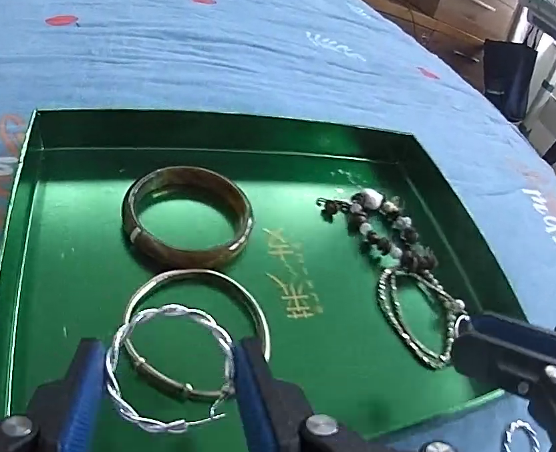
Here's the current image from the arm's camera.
### how far away is pixel (53, 342) from the camera in this shot
In cm, please.
16.2 cm

### Is it pixel (397, 396) or pixel (359, 11) that's farther from the camera?
Pixel (359, 11)

### How distant is pixel (287, 378) from pixel (402, 347) (cm)?
7.7 cm

### Note to self: check how much farther pixel (287, 132) is from the camera than pixel (287, 378). In cm, please.
11.0 cm

### Find the distance between pixel (53, 342) and pixel (287, 132). In cm, please.
21.5 cm

